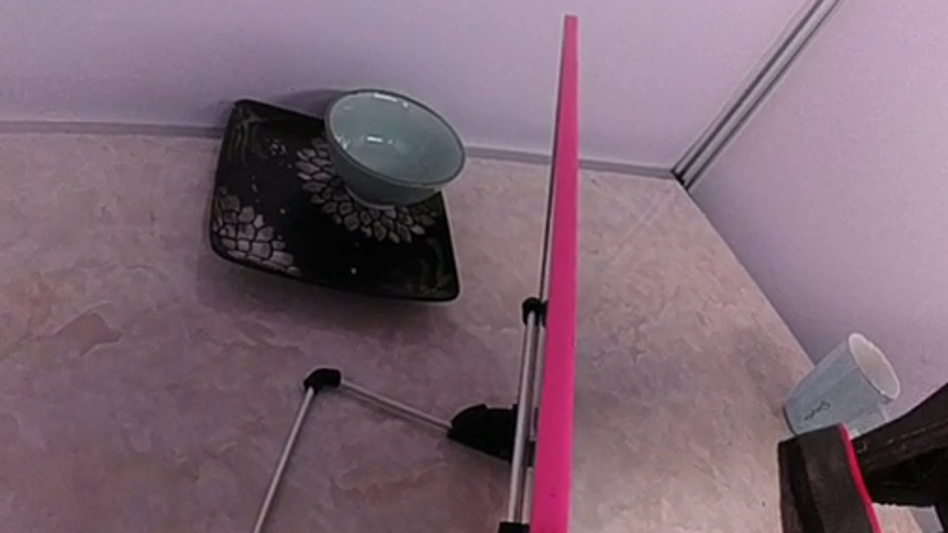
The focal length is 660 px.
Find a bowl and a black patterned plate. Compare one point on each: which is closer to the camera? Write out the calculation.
Bowl: pixel (393, 150), depth ≈ 55.7 cm
Black patterned plate: pixel (285, 216), depth ≈ 48.7 cm
Depths: 48.7 < 55.7
Closer: black patterned plate
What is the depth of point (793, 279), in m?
0.873
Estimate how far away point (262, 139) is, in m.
0.527
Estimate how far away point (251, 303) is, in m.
0.429
